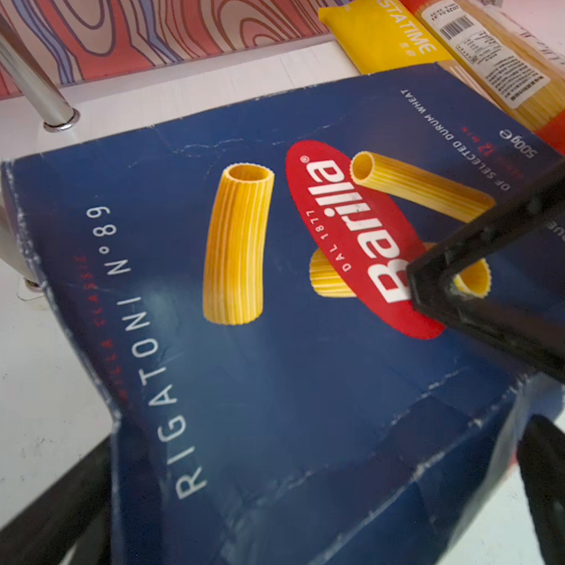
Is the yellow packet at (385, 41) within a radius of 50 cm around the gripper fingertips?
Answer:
yes
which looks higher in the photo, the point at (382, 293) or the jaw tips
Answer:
the point at (382, 293)
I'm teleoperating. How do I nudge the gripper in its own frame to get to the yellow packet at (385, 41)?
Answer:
right: 5.6 cm, up: 7.7 cm, forward: 33.1 cm
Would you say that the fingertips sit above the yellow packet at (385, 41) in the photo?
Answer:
no
